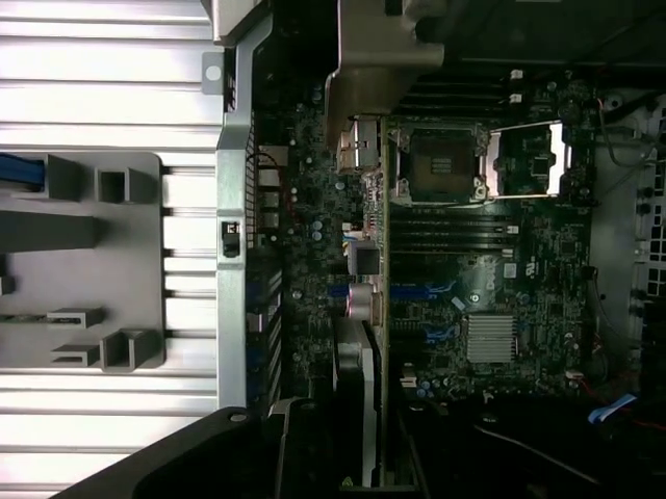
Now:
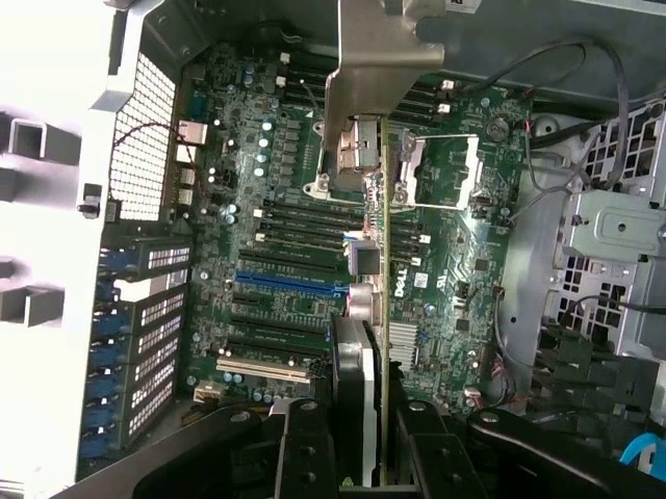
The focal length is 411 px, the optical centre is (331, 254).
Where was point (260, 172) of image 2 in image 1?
[341, 185]
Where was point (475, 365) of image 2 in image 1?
[575, 346]
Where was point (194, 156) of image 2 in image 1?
[279, 179]
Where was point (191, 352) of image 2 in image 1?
[293, 373]
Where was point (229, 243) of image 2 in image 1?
[318, 260]
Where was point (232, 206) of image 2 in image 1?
[318, 223]
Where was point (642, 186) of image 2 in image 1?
out of view
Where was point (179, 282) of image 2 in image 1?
[278, 305]
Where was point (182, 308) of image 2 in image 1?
[281, 330]
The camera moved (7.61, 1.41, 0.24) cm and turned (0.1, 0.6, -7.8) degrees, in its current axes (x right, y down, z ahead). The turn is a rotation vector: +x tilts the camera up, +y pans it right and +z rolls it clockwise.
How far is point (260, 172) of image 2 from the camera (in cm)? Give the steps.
Match in image 1: (341, 185)
Lens distortion: small
With the camera's turn undone = (341, 185) rotated by (-0.1, -0.6, 7.8) degrees = (346, 187)
Parallax in x = 346 - 260 = 86 px
Pixels from centre = 346 - 331 = 15 px
Depth = (focal length × move right - pixels from centre × move ahead) / parallax = (411 × 7.61 - 15 × 0.24) / 86 = (3127.71 - 3.6) / 86 = 3124.11 / 86 = 36.3 cm
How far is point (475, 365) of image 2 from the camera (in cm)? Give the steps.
Match in image 1: (575, 346)
Lens distortion: small
With the camera's turn undone = (575, 346) rotated by (-0.1, -0.6, 7.8) degrees = (555, 378)
Parallax in x = 555 - 475 = 80 px
Pixels from centre = 555 - 331 = 224 px
Depth = (focal length × move right - pixels from centre × move ahead) / parallax = (411 × 7.61 - 224 × 0.24) / 80 = (3127.71 - 53.76) / 80 = 3073.95 / 80 = 38.4 cm
